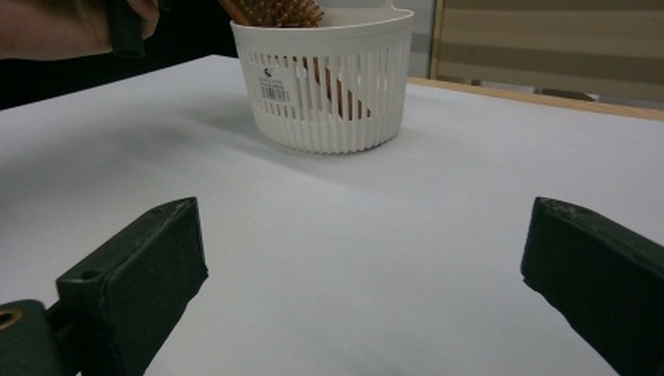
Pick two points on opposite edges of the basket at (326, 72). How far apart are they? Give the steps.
Real size ≈ 13.5 cm
Edges: (250, 93), (406, 70)
Apparent size = √((406 − 250)² + (93 − 70)²) = 158 px
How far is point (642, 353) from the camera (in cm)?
6.4
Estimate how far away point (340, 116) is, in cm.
27.7
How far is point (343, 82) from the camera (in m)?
0.257
